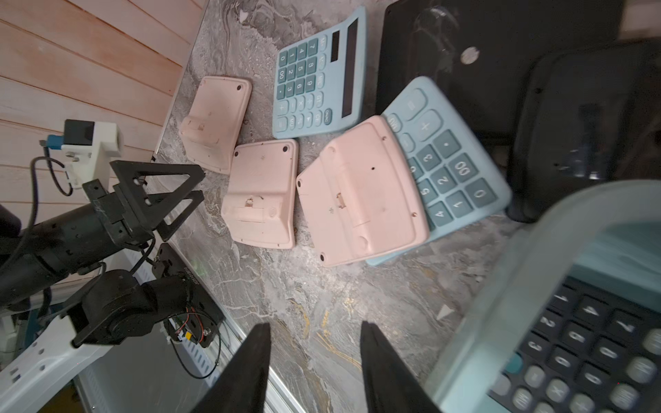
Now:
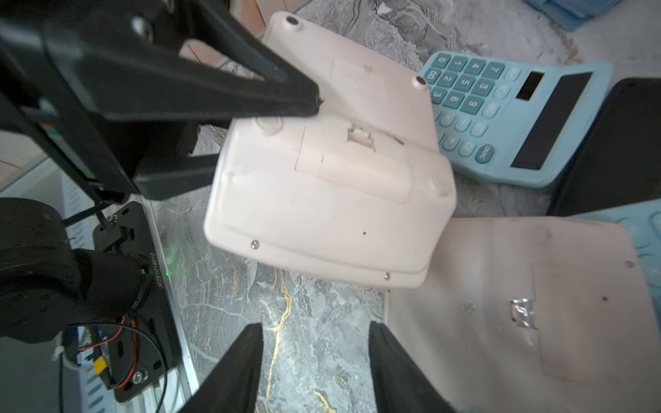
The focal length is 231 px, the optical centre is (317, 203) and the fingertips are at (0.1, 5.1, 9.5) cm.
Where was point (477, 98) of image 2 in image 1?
[311, 76]
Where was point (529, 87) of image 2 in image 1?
[335, 47]
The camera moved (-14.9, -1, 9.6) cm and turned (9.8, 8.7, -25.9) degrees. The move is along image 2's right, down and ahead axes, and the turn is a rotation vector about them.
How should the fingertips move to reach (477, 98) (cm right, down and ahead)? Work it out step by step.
In image 1: (311, 76)
Lens distortion: small
With the camera's turn undone = (311, 76) rotated by (-9.8, -8.7, 25.9) degrees = (322, 124)
Shift in x = 322 - 477 = -155 px
Pixels from centre = 322 - 317 = 5 px
Depth = (focal length * move right - pixels from centre * move ahead) / shift = (231 * (-14.9) - 5 * 9.6) / (-155) = (-3441.9 - 48) / (-155) = -3489.9 / (-155) = 22.5 cm
Right of the camera: about 15.7 cm
Down from the camera: about -9.6 cm
Offset = (right, down, depth) - fingertips = (15.7, -9.6, 22.5) - (0.1, 5.1, 9.5) = (15.6, -14.7, 13.0) cm
Is that point where the fingertips would close? no
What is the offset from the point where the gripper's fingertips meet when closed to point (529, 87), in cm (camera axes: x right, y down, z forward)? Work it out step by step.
In image 1: (335, 47)
Lens distortion: small
With the camera's turn undone = (335, 47) rotated by (-9.8, -8.7, 25.9) degrees = (352, 113)
Shift in x = 352 - 529 = -177 px
Pixels from centre = 352 - 317 = 35 px
Depth = (focal length * move right - pixels from centre * move ahead) / shift = (231 * (-14.9) - 35 * 9.6) / (-177) = (-3441.9 - 336) / (-177) = -3777.9 / (-177) = 21.3 cm
Right of the camera: about 19.6 cm
Down from the camera: about -10.0 cm
Offset = (right, down, depth) - fingertips = (19.6, -10.0, 21.3) - (0.1, 5.1, 9.5) = (19.5, -15.1, 11.8) cm
Is that point where the fingertips would close? no
